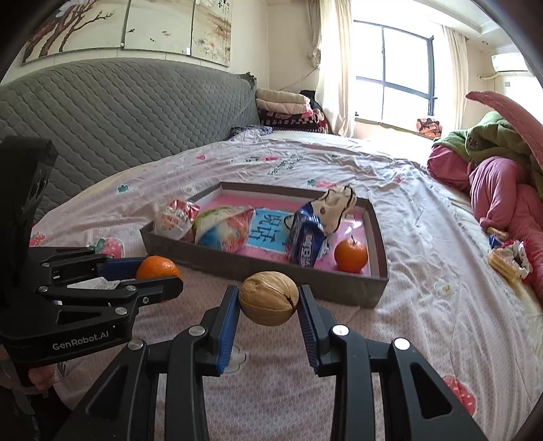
Prompt: How far back from the lens is pixel (387, 365)?
[A] 2.4 in
[B] 1.3 in
[C] 0.7 in
[D] 0.4 in
Response: A

Prompt: Farther one, pixel (406, 244) or the tan wrinkled walnut @ (269, 299)?
[A] pixel (406, 244)
[B] the tan wrinkled walnut @ (269, 299)
Response: A

Prompt: Compute the depth of pixel (303, 118) in camera coordinates.
[A] 14.3 in
[B] 24.0 in
[C] 67.4 in
[D] 40.2 in
Response: C

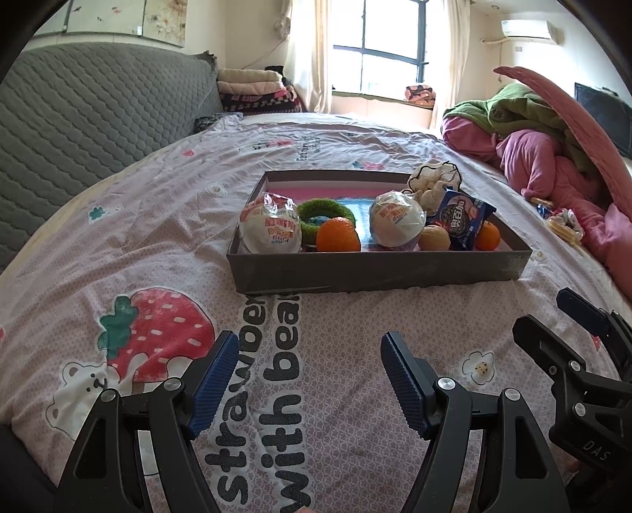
Prompt: How far back from the lens is pixel (196, 126)?
[A] 77.0 in
[B] 41.3 in
Response: B

Prompt: Farther one, the pale round fruit @ (433, 237) or the white cloth @ (432, 182)?
[A] the pale round fruit
[B] the white cloth
Response: B

Prompt: Compute the depth of the blue cookie packet @ (460, 220) in camera coordinates.
[A] 8.6 in
[B] 4.3 in
[C] 17.4 in
Response: A

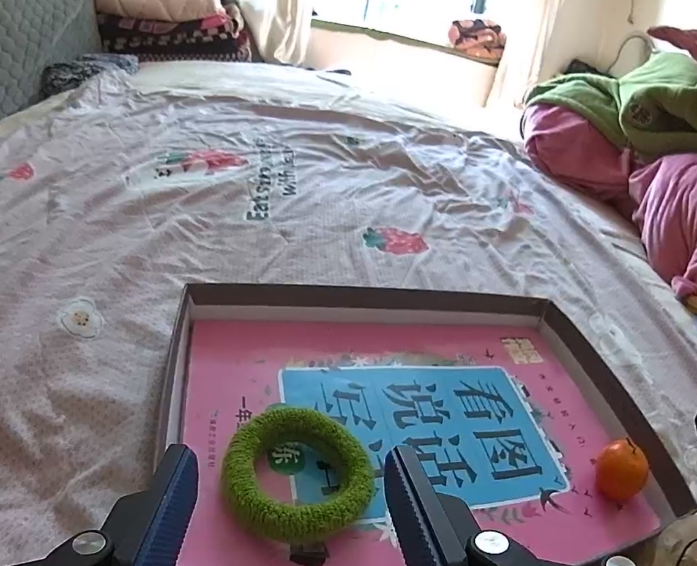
Prompt: How far back from the lens is pixel (387, 261)?
[A] 17.2 in
[B] 9.8 in
Response: A

Prompt: Farther one, pixel (225, 192) or the tray @ (598, 372)?
[A] pixel (225, 192)
[B] the tray @ (598, 372)
Response: A

Prompt: Compute the depth of pixel (58, 322) in camera coordinates.
[A] 10.2 in
[B] 20.7 in
[C] 2.5 in
[D] 5.0 in
Response: A

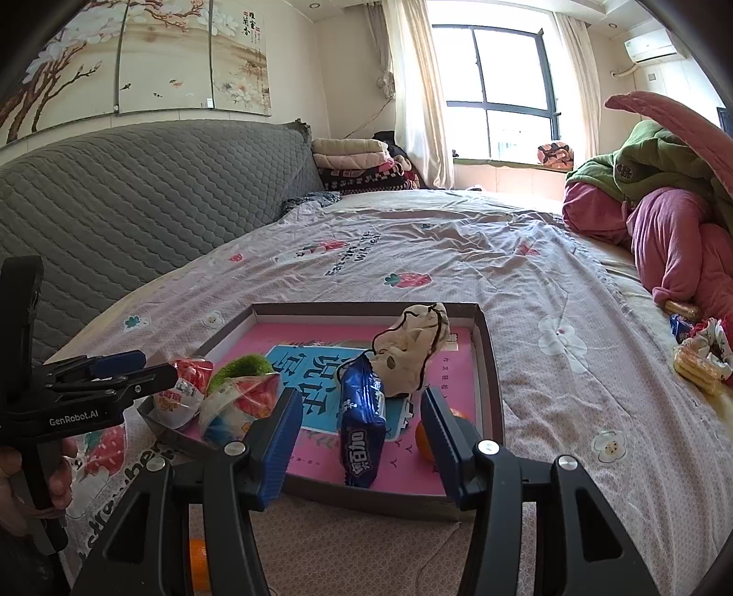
Prompt: How far back from the lens is the grey quilted headboard @ (138, 206)?
[A] 51.7 in
[B] 23.6 in
[C] 113.3 in
[D] 10.7 in
Response: B

Prompt: Farther one, the pink floor @ (460, 374) or the blue cookie packet @ (362, 427)?
[A] the blue cookie packet
[B] the pink floor
Response: B

Prompt: Compute the depth of pixel (528, 128) in camera coordinates.
[A] 14.4 in
[B] 91.9 in
[C] 26.7 in
[D] 49.5 in
Response: B

